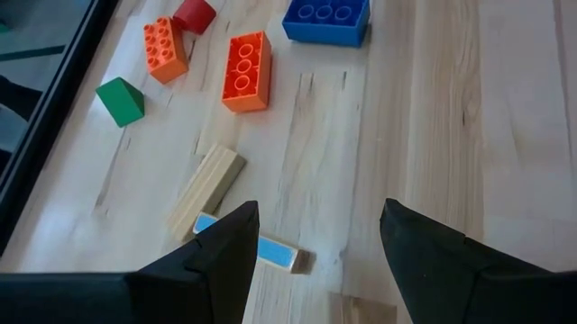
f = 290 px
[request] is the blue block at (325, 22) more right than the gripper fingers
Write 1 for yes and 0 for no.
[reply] 1
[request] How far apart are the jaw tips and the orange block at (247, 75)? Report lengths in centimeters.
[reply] Around 16.2 centimeters
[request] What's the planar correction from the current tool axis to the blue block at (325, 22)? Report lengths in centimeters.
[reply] Right 1.7 centimeters, up 8.3 centimeters
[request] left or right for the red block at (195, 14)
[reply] Left
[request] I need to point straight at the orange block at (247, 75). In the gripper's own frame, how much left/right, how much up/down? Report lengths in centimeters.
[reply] Left 4.6 centimeters, up 4.3 centimeters
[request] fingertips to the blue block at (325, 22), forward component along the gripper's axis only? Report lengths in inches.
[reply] Around 6.2 inches
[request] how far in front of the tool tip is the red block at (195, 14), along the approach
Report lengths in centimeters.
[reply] Around 22.8 centimeters
